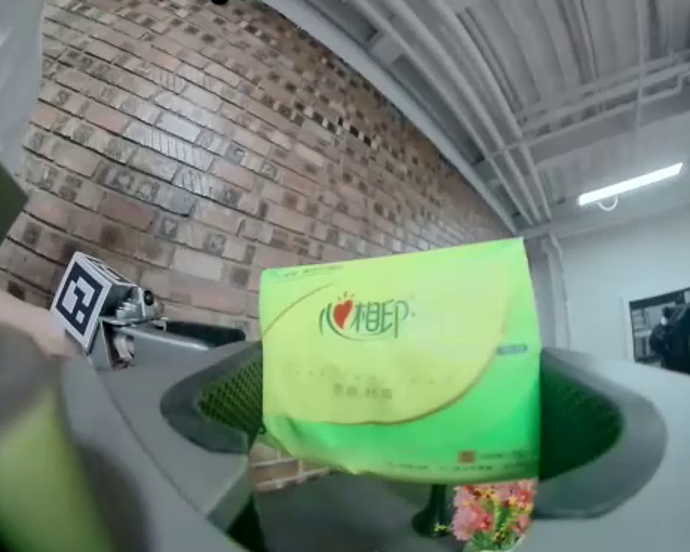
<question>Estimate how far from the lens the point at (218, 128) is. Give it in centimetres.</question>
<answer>Approximately 51 centimetres.</answer>
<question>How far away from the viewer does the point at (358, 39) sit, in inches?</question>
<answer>Approximately 38 inches.</answer>
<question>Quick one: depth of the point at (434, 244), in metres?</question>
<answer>Approximately 1.08 metres.</answer>
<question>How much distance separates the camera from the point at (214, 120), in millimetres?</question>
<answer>Approximately 503 millimetres.</answer>
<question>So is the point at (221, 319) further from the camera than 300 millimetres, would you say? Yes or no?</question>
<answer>Yes.</answer>
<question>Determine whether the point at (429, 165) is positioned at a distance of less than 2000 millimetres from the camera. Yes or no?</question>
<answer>Yes.</answer>
